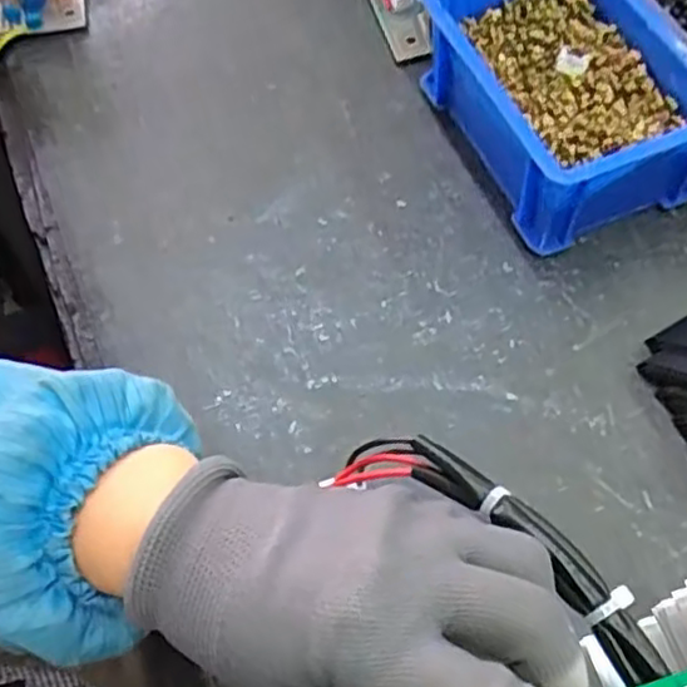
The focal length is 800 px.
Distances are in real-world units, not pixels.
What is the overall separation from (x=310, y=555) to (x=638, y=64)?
0.329 metres

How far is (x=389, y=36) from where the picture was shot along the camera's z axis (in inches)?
20.01

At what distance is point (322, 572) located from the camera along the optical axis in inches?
8.70

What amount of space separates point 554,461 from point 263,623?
0.184 meters

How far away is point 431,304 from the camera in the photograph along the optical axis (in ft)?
1.334

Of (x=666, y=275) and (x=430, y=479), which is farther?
(x=666, y=275)

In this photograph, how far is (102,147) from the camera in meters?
0.462

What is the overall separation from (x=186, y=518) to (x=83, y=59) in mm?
360

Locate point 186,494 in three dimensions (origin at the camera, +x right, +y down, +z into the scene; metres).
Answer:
(-0.051, 0.050, 0.255)

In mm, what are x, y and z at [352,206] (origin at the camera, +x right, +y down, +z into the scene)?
(4, -68, 439)

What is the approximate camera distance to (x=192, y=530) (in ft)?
0.790

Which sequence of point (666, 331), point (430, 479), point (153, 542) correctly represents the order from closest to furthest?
point (153, 542) < point (430, 479) < point (666, 331)

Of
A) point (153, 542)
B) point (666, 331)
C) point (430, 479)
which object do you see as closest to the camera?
point (153, 542)

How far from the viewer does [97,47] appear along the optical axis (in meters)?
0.515

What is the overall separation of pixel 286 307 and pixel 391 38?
198 millimetres

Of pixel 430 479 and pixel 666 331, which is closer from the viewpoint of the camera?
pixel 430 479

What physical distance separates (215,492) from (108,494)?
0.121ft

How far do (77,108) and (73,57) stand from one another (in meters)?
0.050

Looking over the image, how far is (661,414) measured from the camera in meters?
0.370

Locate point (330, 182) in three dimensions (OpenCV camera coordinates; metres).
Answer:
(-0.008, -0.082, 0.450)

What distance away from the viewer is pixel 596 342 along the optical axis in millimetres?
393

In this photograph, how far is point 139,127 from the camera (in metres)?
0.474
